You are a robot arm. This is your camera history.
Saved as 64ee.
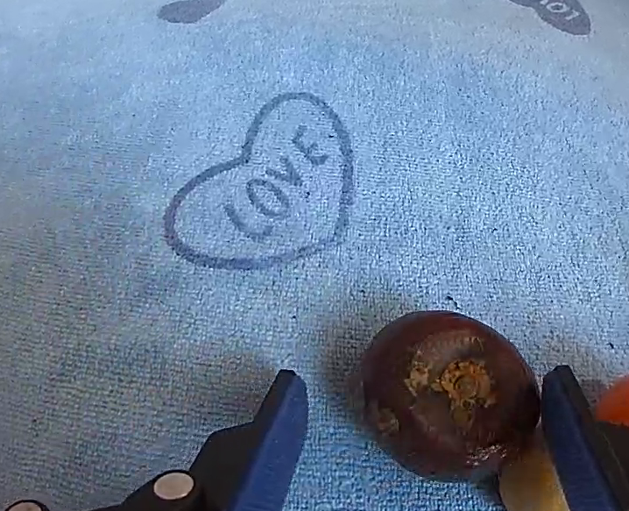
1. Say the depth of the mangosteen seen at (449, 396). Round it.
11 cm
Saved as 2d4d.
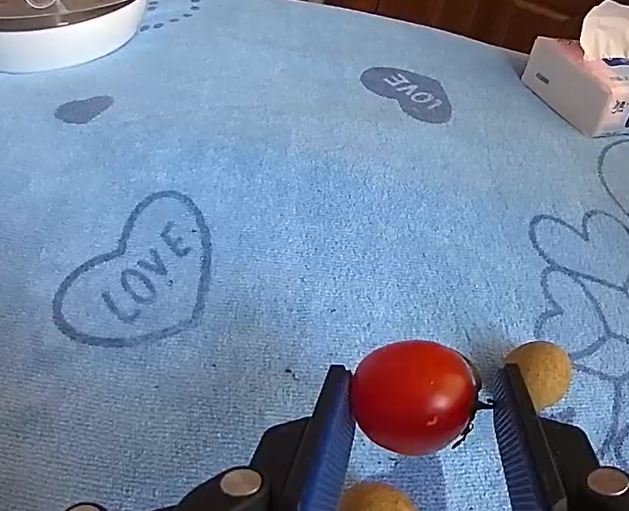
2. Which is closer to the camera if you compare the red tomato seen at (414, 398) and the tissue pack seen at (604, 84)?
The red tomato
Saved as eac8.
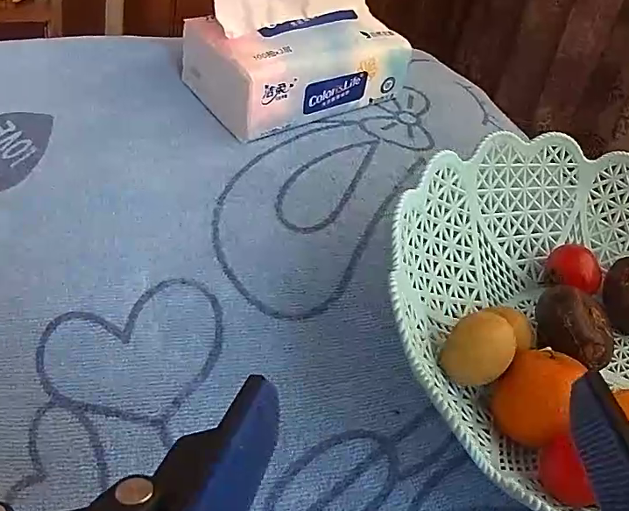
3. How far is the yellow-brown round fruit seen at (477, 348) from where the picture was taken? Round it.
18 cm
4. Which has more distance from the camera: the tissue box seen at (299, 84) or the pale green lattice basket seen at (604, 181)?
The tissue box
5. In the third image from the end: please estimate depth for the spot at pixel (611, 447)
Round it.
8 cm
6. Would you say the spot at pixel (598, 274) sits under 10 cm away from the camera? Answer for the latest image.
No
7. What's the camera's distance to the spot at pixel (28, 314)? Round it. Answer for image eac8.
20 cm
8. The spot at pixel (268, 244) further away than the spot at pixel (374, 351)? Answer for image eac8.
Yes
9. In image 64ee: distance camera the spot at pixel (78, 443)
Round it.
12 cm
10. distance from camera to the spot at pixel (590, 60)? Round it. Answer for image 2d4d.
36 cm
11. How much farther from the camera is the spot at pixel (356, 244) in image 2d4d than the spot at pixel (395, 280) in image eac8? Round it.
7 cm
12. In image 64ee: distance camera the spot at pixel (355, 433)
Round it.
13 cm
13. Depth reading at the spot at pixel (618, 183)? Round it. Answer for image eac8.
25 cm
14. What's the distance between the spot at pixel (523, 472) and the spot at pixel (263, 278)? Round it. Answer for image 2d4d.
14 cm
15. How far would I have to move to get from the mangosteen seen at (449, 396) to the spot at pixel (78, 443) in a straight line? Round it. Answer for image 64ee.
9 cm
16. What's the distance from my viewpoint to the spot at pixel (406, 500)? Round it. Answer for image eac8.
17 cm
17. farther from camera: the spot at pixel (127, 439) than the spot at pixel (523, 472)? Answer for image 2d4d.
Yes
